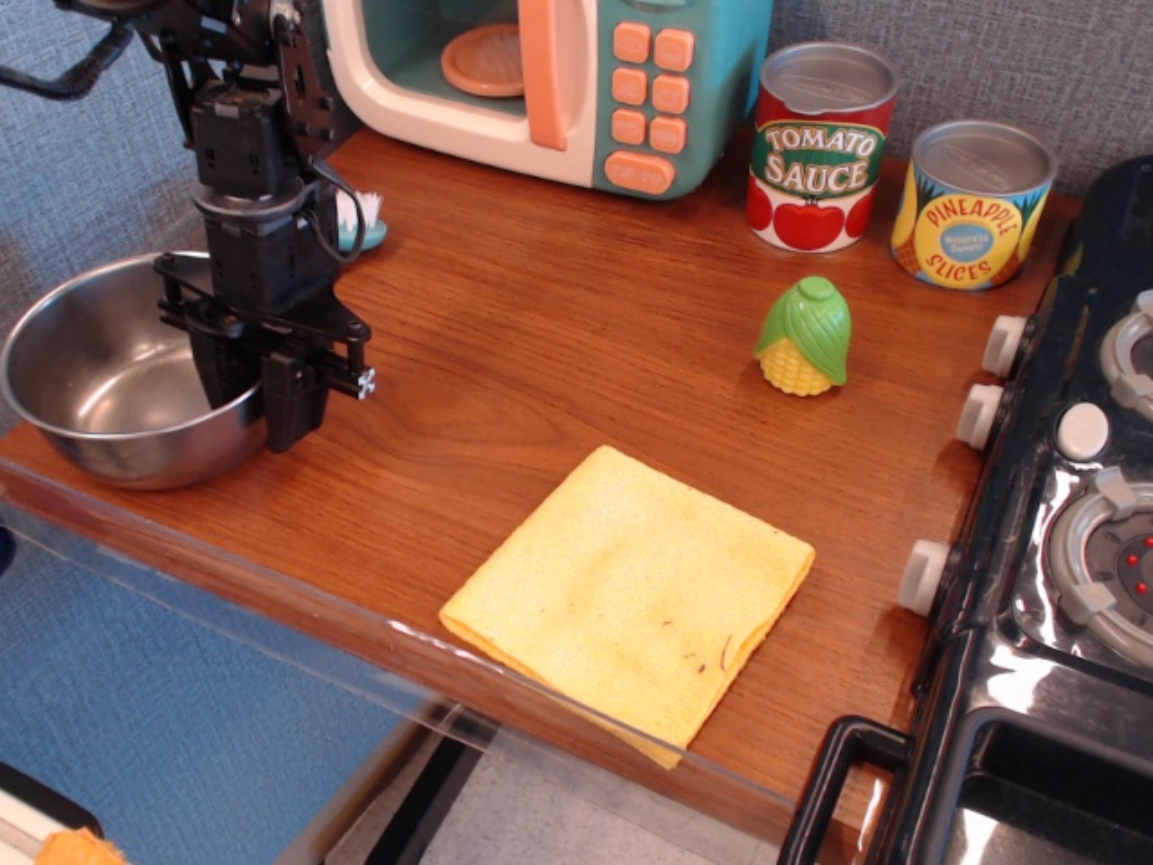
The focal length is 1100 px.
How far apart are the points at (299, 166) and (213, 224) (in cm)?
4.0
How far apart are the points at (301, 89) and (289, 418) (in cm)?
12.8
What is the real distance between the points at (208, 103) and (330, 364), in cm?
10.5
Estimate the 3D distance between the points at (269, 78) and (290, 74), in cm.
3.7
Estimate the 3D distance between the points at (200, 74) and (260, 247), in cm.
6.4
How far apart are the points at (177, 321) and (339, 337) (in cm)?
8.8
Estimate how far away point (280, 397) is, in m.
0.433
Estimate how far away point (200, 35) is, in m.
0.333
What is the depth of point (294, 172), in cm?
41.0
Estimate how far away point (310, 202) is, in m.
0.418
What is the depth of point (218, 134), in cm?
38.2
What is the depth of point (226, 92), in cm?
38.7
